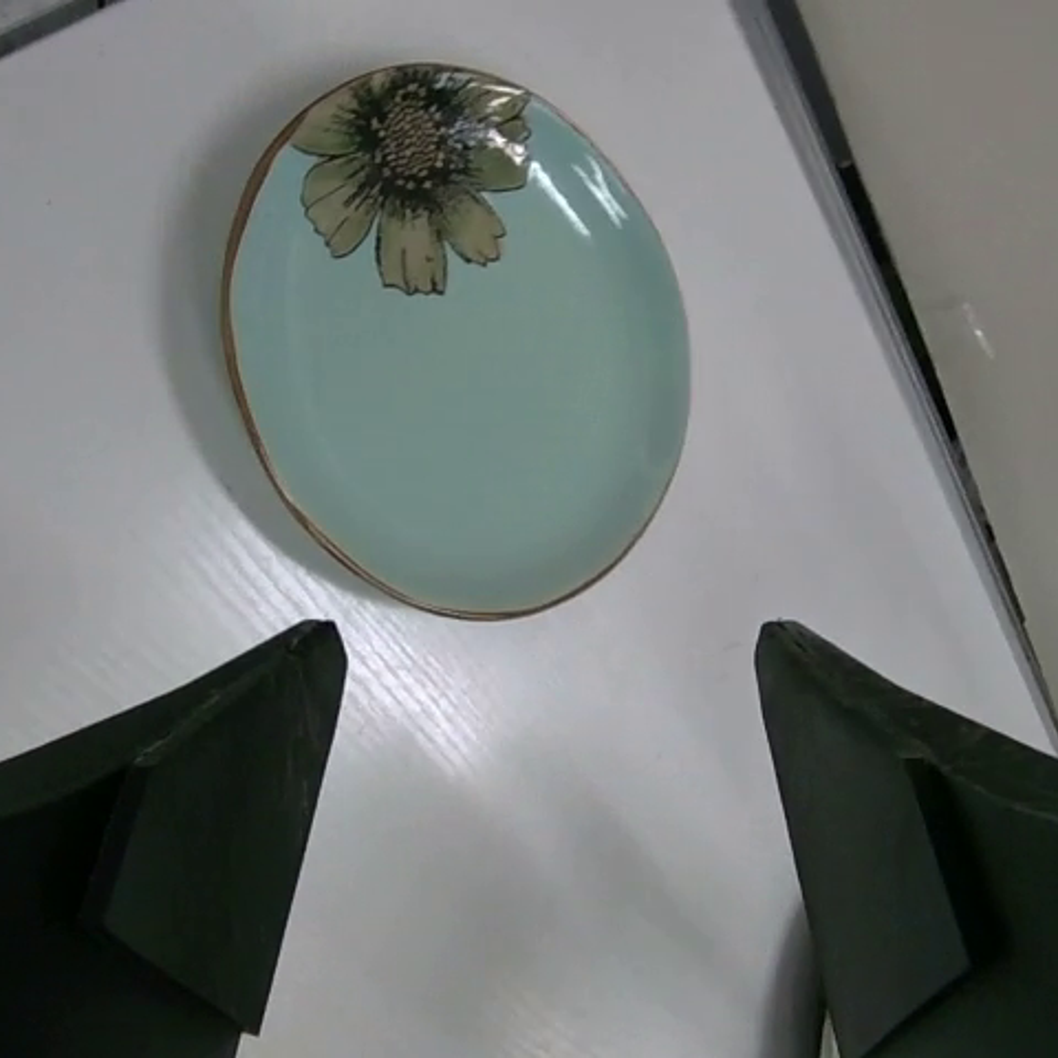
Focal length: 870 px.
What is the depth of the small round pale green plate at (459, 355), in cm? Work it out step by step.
Real size ≈ 19.2 cm
Edge pixels: (293, 119), (613, 562)
Apparent size = √((613 - 293)² + (562 - 119)²) = 546 px
Distance from the camera = focal length × real size / apparent size = 870 × 19.2 / 546 = 30.6 cm
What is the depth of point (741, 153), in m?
0.425
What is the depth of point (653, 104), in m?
0.386
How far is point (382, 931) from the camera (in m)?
0.305
